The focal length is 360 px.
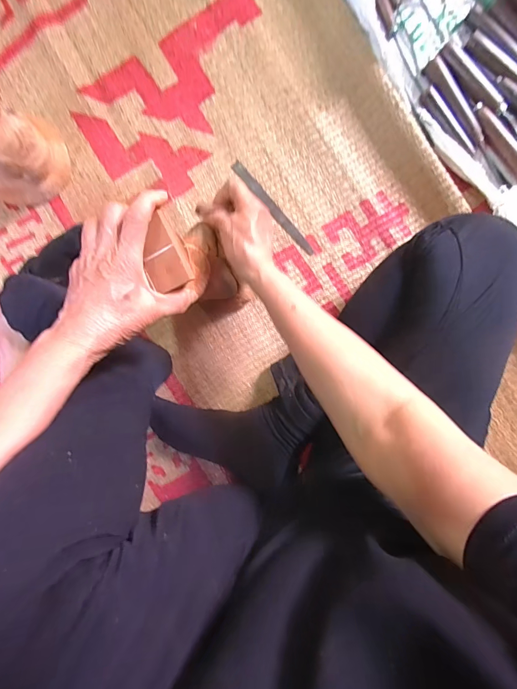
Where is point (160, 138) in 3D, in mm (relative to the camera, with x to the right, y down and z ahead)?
(-133, -280, 493)

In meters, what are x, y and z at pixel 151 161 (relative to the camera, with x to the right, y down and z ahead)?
(-0.144, -0.248, 0.489)

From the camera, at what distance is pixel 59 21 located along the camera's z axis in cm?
48.1

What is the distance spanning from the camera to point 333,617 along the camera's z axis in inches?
7.75

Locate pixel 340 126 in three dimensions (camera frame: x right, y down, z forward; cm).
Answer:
(10.8, -28.8, 47.8)

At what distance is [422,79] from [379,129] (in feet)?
0.251

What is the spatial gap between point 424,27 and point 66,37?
1.519ft

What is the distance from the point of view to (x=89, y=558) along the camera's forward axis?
18.7 centimetres

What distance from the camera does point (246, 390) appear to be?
1.695 ft

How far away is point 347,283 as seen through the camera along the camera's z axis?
19.72 inches

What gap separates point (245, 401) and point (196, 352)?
0.098 m

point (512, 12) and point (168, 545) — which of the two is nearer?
point (168, 545)

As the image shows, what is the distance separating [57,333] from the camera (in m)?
0.297

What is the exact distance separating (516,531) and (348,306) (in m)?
0.291

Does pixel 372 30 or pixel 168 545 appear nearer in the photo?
pixel 168 545

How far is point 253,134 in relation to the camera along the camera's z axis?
0.487 meters

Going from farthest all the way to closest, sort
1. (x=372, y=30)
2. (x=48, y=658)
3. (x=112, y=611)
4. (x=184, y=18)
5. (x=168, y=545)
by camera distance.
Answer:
(x=184, y=18)
(x=372, y=30)
(x=168, y=545)
(x=112, y=611)
(x=48, y=658)

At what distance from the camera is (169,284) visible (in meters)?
0.336

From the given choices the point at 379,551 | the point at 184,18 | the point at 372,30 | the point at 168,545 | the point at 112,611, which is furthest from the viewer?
the point at 184,18

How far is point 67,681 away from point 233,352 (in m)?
0.390

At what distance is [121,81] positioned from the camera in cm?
48.7

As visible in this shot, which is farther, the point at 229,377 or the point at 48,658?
the point at 229,377
